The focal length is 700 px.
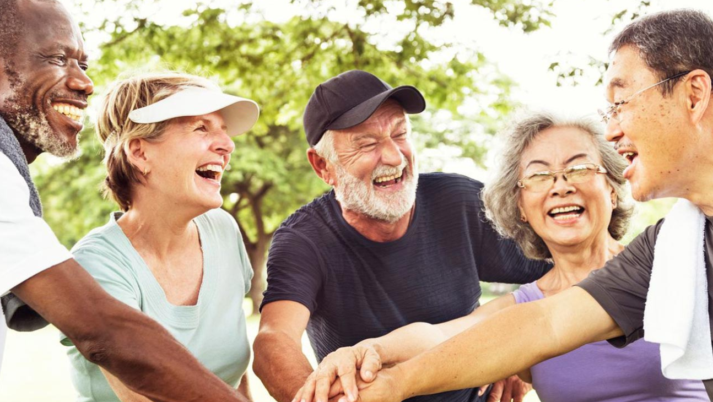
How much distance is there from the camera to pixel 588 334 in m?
2.57

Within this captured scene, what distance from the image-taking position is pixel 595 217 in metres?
3.19

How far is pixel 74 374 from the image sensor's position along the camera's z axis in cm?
280

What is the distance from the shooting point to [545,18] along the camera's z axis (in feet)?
22.9

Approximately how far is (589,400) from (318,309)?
1.30 meters

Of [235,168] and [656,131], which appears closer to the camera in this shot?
[656,131]

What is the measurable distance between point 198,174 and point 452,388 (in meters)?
1.36

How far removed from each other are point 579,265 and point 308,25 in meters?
5.33

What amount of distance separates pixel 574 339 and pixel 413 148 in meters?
1.39

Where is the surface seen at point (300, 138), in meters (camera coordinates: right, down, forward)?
(-1.66, -1.84, 20.53)

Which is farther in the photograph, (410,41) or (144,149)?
(410,41)

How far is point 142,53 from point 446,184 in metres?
5.28

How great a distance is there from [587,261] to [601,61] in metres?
2.51

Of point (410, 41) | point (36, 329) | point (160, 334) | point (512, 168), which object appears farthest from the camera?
point (410, 41)

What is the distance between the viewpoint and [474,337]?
260cm

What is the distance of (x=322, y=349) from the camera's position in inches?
141

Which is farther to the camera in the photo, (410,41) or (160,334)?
(410,41)

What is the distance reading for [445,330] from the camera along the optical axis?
10.4 ft

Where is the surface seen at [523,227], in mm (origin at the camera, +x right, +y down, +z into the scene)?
(821, 131, 3423)

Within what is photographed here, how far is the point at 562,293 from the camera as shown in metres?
2.66

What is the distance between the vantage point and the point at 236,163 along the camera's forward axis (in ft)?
61.0

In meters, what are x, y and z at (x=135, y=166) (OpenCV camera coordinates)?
(-0.92, -0.15, 2.90)

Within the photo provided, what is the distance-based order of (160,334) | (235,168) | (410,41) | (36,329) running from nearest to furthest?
(160,334) < (36,329) < (410,41) < (235,168)
